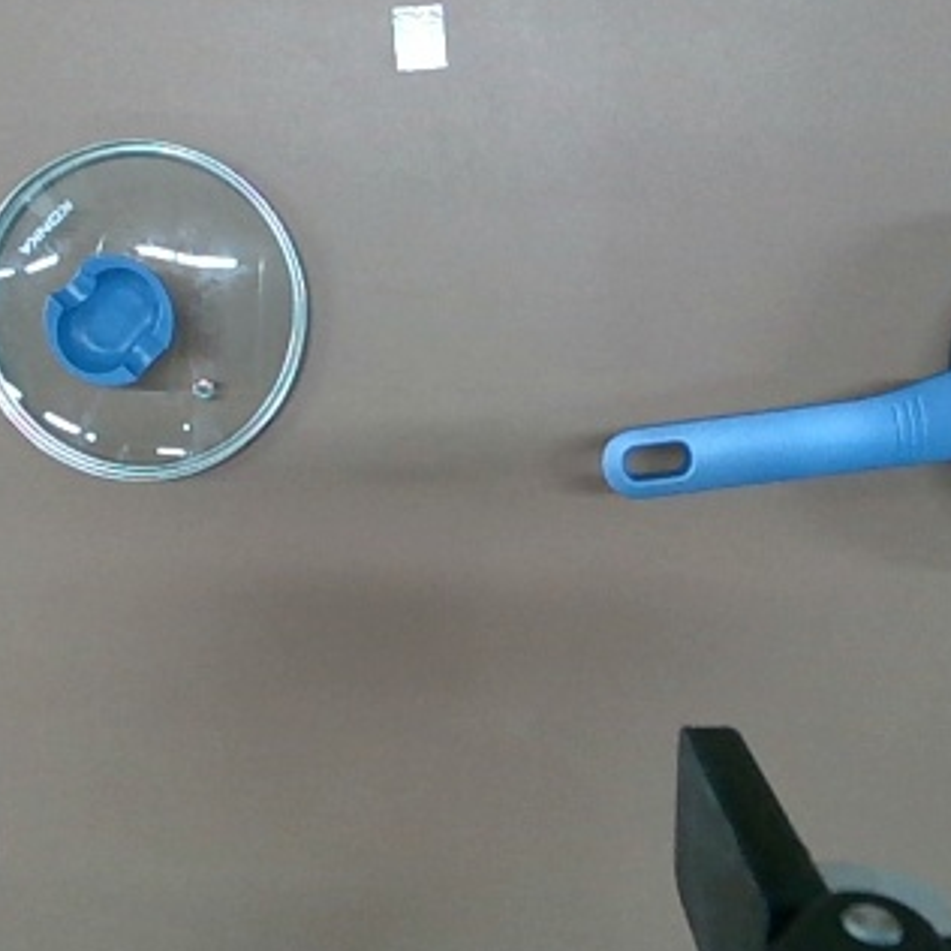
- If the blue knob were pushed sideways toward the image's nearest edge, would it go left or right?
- Left
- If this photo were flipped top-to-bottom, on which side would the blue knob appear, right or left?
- Left
